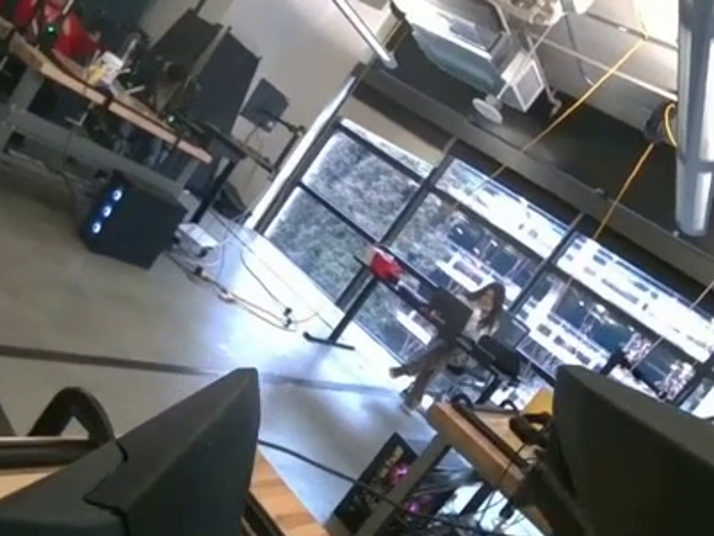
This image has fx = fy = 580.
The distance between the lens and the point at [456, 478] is 240 cm.
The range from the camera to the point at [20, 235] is 307 cm.
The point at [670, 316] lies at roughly 403 cm from the camera.
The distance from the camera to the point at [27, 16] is 326 cm.
